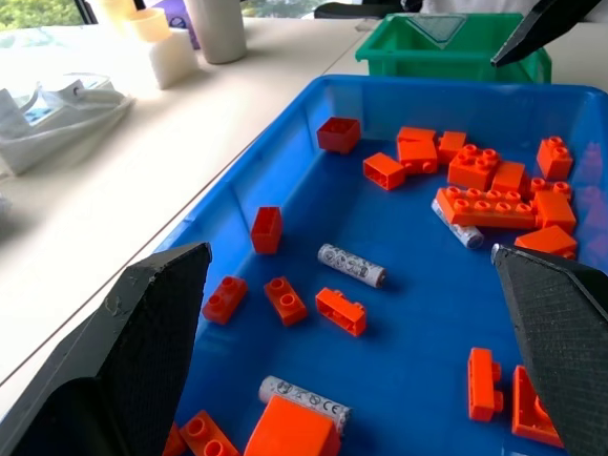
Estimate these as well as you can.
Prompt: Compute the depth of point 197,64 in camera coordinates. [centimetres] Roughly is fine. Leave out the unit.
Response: 61

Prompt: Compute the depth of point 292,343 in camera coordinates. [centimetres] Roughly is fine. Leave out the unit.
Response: 24

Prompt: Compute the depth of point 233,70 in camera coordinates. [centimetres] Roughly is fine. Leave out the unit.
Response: 59

